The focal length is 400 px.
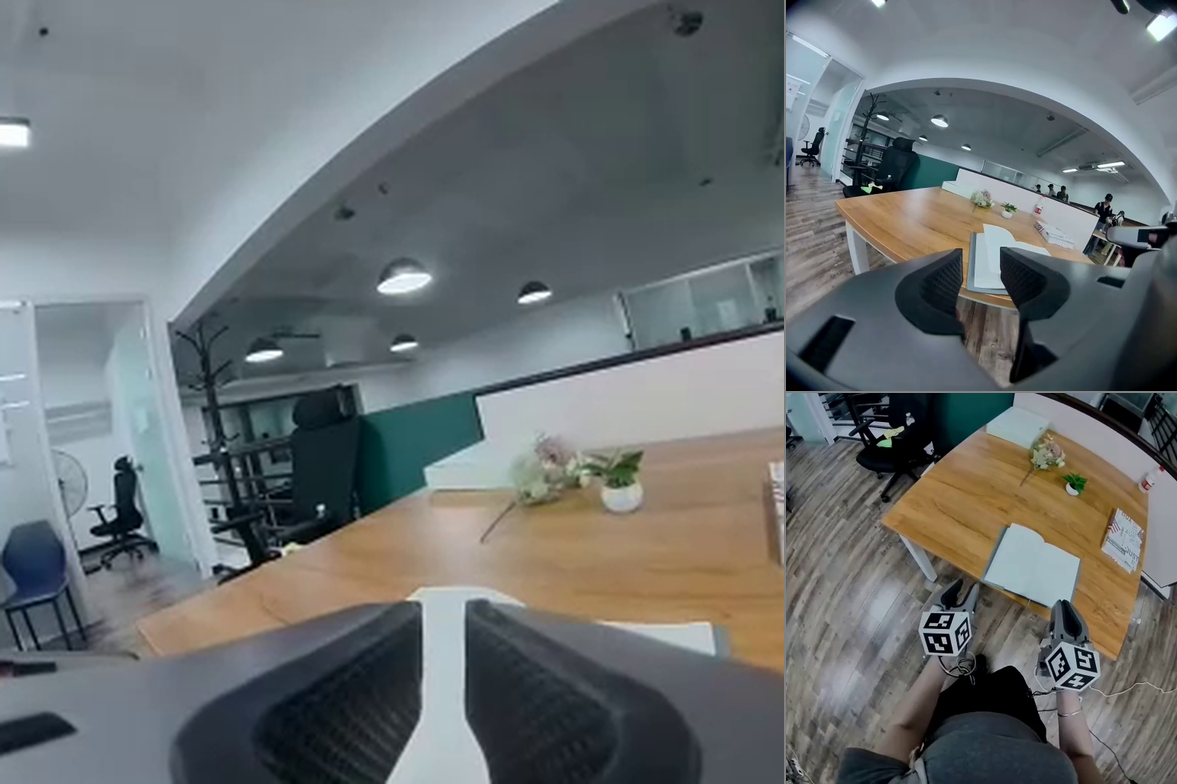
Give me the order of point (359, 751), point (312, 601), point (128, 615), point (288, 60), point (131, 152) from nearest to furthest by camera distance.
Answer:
point (359, 751), point (312, 601), point (288, 60), point (128, 615), point (131, 152)

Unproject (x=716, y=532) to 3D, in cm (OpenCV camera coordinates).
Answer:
(37.9, 16.6, 36.9)

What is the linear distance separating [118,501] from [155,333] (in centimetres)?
223.0

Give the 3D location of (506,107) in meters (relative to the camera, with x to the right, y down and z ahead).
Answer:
(0.891, -2.392, 2.895)

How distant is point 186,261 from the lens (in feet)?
9.603

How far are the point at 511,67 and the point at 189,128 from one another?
270.5cm

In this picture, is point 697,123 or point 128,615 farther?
point 697,123

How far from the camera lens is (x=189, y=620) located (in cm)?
50.0

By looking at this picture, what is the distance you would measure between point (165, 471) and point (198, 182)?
2259 millimetres

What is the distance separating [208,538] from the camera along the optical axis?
306.2 centimetres

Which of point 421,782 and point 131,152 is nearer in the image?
point 421,782

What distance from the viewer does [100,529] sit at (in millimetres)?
3846

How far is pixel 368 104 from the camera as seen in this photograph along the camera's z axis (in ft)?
4.974

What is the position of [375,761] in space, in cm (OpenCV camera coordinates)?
(-0.7, 9.0, 7.7)

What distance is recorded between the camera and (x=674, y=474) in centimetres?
60.6

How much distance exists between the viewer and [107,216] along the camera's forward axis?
2.809m

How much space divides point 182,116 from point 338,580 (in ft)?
11.574

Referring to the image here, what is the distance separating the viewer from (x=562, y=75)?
2.551 m

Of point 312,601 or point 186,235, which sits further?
point 186,235

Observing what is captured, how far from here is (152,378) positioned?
3.062 meters

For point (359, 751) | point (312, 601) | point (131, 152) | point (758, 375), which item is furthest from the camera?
point (131, 152)

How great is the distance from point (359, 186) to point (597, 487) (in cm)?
378.8

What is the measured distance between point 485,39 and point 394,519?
1.546 meters
